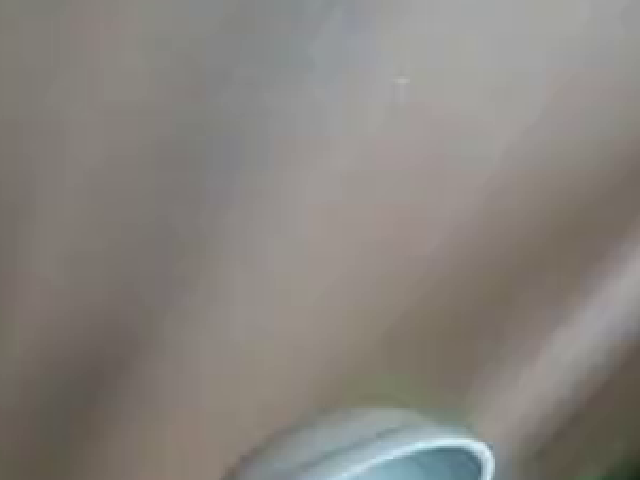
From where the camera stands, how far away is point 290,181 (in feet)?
1.391

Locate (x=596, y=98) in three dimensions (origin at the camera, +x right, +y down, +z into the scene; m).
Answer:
(0.163, -0.083, 0.516)

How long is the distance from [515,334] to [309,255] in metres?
0.272

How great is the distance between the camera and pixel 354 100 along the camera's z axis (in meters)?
0.411

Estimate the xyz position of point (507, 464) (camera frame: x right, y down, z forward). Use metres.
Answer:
(0.200, 0.241, 0.886)

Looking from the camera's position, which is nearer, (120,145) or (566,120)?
(120,145)

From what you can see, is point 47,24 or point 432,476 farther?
point 47,24

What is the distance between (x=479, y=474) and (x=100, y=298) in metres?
0.291

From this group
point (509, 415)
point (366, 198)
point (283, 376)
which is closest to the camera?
point (366, 198)

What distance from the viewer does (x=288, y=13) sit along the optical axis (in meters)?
0.358

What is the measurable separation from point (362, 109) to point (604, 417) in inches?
25.93

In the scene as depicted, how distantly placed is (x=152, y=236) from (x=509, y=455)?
594 millimetres

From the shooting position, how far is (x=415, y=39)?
0.406 m

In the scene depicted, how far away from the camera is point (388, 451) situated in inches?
5.20

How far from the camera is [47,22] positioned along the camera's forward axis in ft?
0.992

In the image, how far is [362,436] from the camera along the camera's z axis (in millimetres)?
134

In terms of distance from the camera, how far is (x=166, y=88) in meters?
0.348

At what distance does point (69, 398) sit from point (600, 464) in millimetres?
819

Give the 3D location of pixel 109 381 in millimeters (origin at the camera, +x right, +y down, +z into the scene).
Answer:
(-119, 80, 453)

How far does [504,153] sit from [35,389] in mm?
302

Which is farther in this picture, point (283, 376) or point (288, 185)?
point (283, 376)

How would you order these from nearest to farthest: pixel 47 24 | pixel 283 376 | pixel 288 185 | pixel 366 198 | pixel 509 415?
1. pixel 47 24
2. pixel 288 185
3. pixel 366 198
4. pixel 283 376
5. pixel 509 415

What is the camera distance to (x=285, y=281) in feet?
1.567
